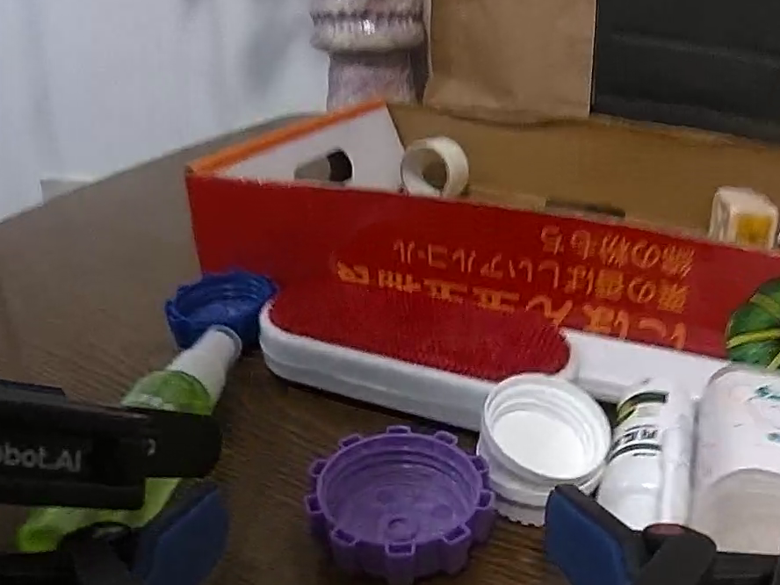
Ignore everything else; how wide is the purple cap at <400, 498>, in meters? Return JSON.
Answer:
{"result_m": 0.053}
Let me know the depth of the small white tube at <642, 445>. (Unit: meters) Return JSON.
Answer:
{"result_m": 0.187}
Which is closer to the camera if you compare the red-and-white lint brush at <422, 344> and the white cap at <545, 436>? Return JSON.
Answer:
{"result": "white cap"}
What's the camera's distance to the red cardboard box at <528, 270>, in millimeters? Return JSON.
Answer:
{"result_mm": 259}
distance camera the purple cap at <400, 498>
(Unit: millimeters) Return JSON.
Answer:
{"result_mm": 189}
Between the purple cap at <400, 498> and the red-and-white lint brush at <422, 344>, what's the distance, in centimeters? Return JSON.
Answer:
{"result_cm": 7.4}
